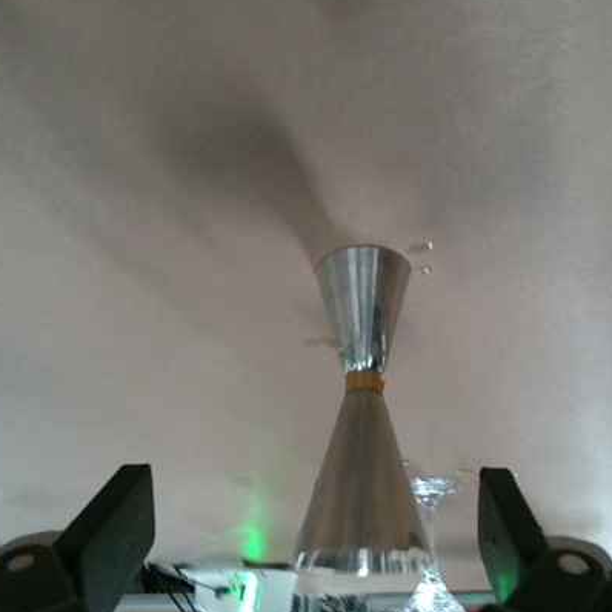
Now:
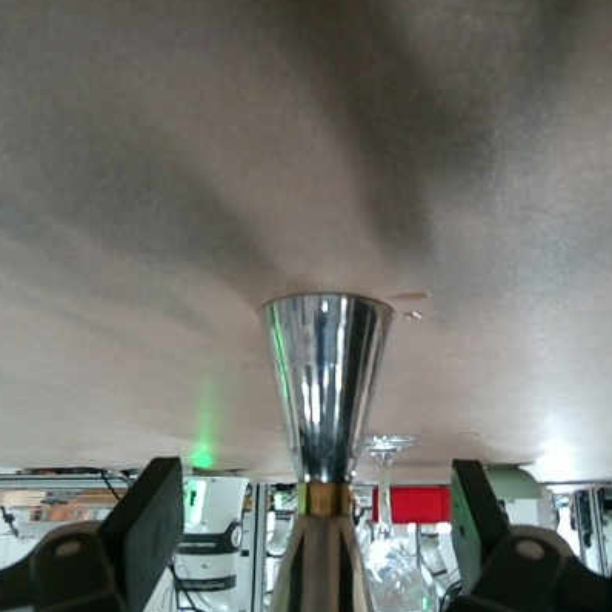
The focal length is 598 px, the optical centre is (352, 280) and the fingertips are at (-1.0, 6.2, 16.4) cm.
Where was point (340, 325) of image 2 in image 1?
[371, 278]
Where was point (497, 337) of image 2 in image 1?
[504, 294]
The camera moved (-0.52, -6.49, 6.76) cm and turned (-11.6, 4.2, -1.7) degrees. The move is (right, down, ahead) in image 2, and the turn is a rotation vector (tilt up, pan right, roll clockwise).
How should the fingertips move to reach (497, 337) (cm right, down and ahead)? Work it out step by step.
In image 1: (504, 294)
Lens distortion: small
Without the rotation = (504, 294) rotated by (11.6, -4.2, 1.7) degrees = (461, 176)
Parallax in y = 176 - 337 = -161 px
Pixels from centre = 176 - 280 = -104 px
Depth = (focal length × move down - pixels from centre × move ahead) / parallax = (598 × (-6.49) - (-104) × 6.76) / (-161) = (-3881.02 - (-703.04)) / (-161) = -3177.98 / (-161) = 19.7 cm
Right of the camera = (x - centre x) × depth / focal length = (497 - 352) × 19.7 / 598 = 4.8 cm
Down from the camera = (y - centre y) × depth / focal length = (337 - 280) × 19.7 / 598 = 1.9 cm
Offset = (right, down, depth) - fingertips = (4.8, 1.9, 19.7) - (-1.0, 6.2, 16.4) = (5.8, -4.3, 3.3) cm
Is that point where the fingertips would close? no
